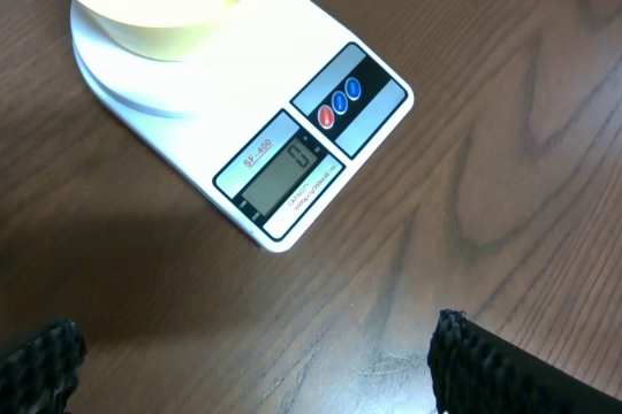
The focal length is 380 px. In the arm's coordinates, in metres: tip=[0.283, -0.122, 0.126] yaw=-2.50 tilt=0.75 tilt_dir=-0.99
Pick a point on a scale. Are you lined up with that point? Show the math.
Scale: at (268, 114)
Where the gripper would land if lowered vertically: (244, 329)
Gap right in the image ≈ 0.013 m
Gap up in the image ≈ 0.130 m
Image right, in the arm's axes = (cos(yaw), sin(yaw)) = (cos(-2.50), sin(-2.50)) = (-0.801, -0.598)
Image up, in the arm's axes = (-sin(yaw), cos(yaw)) = (0.598, -0.801)
Move = gap right × image right + gap up × image up = 0.013 × (-0.801, -0.598) + 0.130 × (0.598, -0.801) = (0.067, -0.112) m
Goal = tip + move = (0.283, -0.122) + (0.067, -0.112) = (0.350, -0.234) m
Distance to move = √(0.067² + (-0.112)²) = 0.131 m
Lined up (within 0.02 m)? 0.131 ≥ 0.02, so no
